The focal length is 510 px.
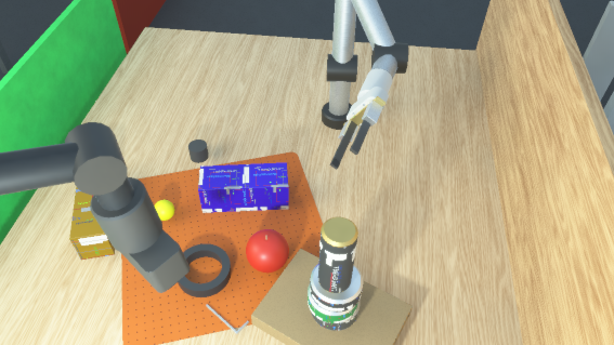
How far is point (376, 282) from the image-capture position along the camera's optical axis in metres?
0.995

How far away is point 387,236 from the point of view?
3.514ft

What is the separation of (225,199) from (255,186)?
72mm

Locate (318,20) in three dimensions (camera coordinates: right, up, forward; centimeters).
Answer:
(6.5, 85.3, 286.1)

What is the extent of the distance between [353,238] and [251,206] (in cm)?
41.1

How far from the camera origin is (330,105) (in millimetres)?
1270

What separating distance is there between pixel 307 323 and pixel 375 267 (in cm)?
19.8

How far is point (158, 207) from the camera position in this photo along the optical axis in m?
1.054

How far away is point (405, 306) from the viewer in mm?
921

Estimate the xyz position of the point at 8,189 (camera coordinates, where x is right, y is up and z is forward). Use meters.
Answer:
(-0.316, -0.018, 0.520)

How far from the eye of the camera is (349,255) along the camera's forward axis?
744 mm

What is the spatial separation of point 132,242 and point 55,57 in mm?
901

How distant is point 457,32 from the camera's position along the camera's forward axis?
9.097 ft

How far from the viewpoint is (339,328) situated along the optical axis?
0.876 meters

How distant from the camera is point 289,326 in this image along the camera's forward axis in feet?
2.916

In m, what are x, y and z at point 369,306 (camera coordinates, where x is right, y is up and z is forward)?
(0.110, -0.237, 0.919)

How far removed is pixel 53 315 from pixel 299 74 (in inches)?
34.84
